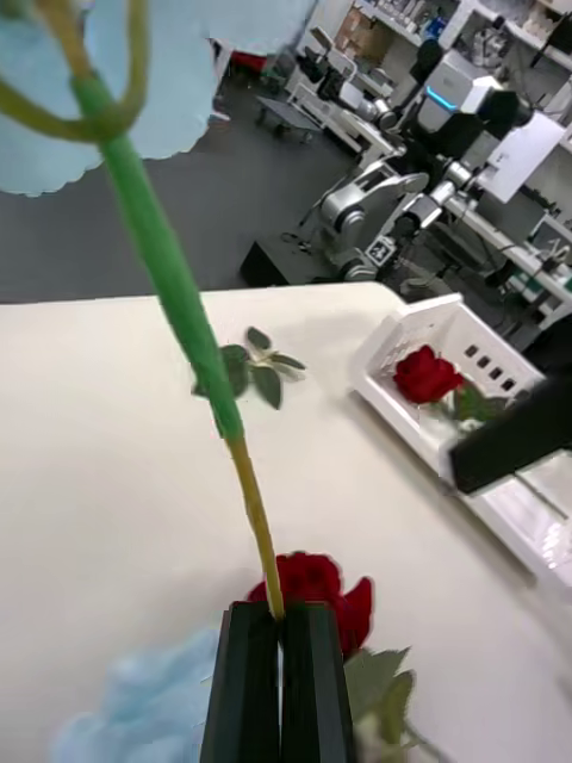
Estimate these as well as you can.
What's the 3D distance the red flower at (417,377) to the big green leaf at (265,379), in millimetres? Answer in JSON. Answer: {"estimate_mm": 221}
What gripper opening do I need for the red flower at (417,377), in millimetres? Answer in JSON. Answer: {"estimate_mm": 73}
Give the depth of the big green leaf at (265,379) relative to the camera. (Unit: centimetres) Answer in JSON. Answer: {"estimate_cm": 52.2}
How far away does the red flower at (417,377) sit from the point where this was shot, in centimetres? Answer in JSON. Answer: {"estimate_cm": 61.9}
